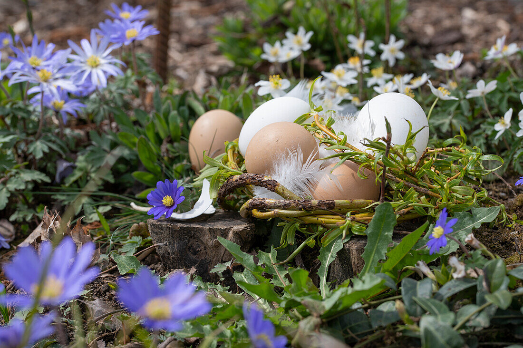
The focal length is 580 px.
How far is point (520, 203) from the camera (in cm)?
41.6
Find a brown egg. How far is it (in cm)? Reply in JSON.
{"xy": [277, 145], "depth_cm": 38.2}
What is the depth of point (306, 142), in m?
0.39
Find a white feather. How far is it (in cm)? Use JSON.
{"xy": [294, 174], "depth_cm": 37.8}
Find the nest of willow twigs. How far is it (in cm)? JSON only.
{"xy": [389, 169], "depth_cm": 36.7}
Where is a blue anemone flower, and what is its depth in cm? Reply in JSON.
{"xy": [162, 300], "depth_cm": 28.3}
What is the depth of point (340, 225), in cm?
35.5
